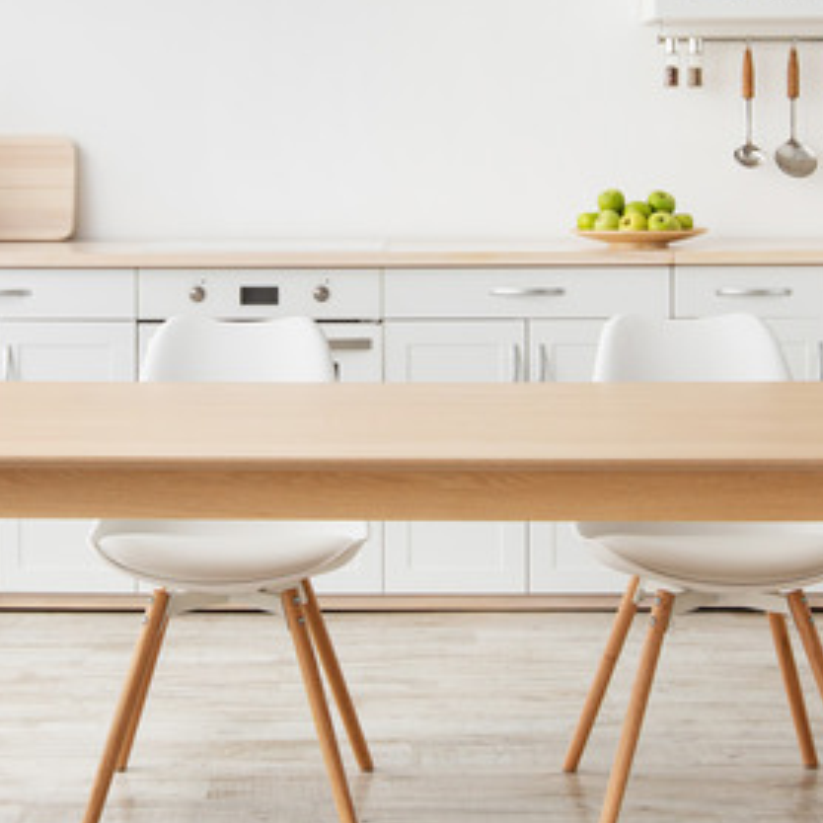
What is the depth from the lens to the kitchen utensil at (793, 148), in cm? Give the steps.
Opposite edges: (787, 51), (809, 176)
Physical size across the line of sight ≈ 34.4 cm
Apparent size = √((809 − 787)² + (176 − 51)²) = 127 px
Focal length ≈ 1870 px
Distance = focal length × physical size ÷ apparent size = 1870 × 34.4 ÷ 127 = 506.5 cm
